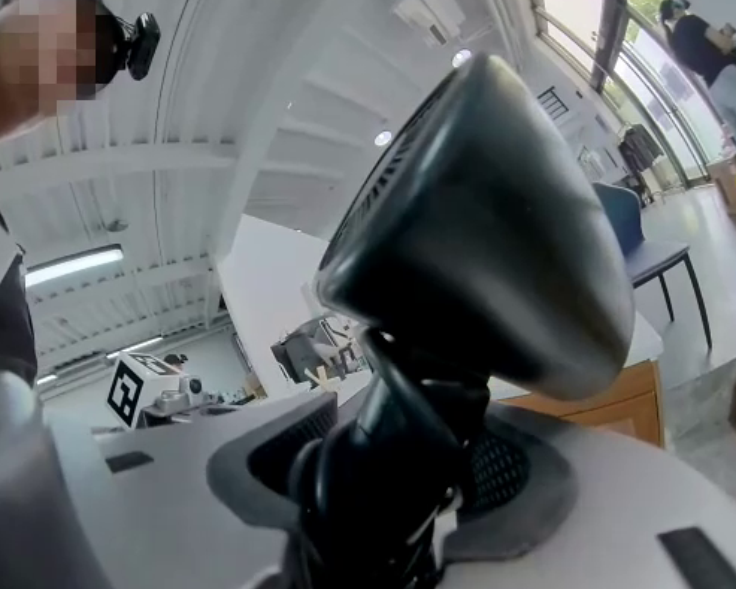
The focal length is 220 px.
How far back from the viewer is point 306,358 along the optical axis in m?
2.42

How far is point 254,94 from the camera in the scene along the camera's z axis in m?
1.18

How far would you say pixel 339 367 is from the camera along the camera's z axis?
2.22 metres

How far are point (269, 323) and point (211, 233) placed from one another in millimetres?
1356

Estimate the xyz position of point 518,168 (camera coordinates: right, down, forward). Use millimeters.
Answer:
(40, -34, 47)

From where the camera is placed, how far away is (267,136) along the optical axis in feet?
4.76

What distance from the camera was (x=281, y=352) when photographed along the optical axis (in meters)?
2.66

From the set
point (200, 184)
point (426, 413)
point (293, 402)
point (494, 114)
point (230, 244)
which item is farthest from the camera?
point (230, 244)

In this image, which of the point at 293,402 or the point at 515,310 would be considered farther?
the point at 293,402

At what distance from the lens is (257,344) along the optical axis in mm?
2628

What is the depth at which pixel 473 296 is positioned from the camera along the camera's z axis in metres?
0.06

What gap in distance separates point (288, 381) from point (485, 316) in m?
2.83

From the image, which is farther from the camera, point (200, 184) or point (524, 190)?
point (200, 184)

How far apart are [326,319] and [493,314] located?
9.115 feet

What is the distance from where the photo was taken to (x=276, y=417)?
7.8cm

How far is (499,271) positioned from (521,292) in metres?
0.01

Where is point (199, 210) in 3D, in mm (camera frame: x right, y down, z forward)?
(-1836, -877, 2065)

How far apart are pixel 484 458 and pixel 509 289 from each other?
6.6 centimetres

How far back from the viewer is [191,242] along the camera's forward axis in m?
2.45

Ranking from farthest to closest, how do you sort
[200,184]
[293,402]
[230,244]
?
[230,244] → [200,184] → [293,402]

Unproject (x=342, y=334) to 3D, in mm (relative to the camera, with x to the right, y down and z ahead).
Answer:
(-326, 505, 2862)

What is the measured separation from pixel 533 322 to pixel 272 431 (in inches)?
3.79

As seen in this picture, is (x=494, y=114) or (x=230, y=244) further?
(x=230, y=244)
